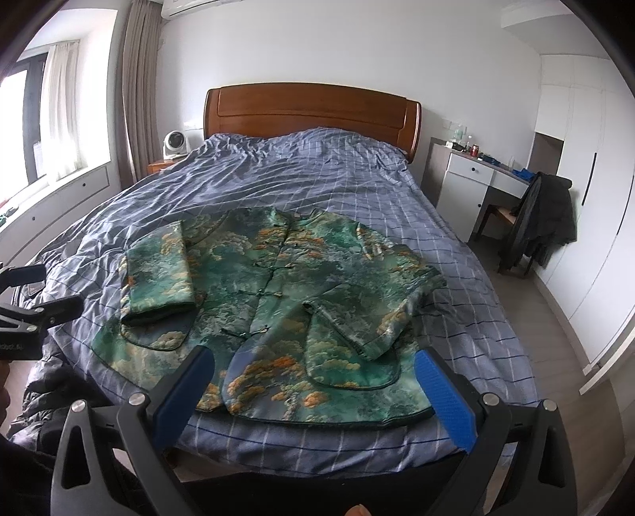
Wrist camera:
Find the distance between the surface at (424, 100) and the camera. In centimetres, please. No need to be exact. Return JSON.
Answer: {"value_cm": 158}
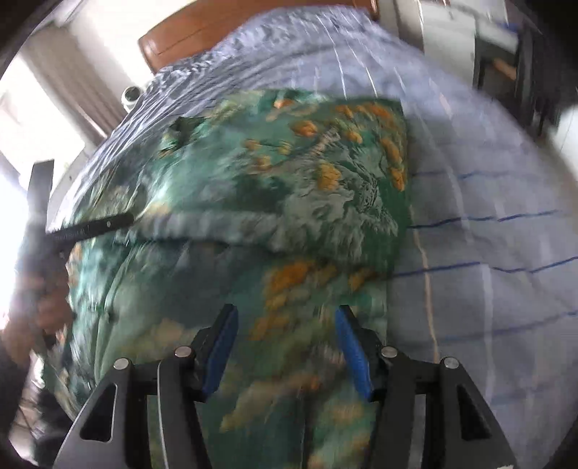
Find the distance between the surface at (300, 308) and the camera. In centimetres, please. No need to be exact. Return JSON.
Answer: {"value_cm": 12}
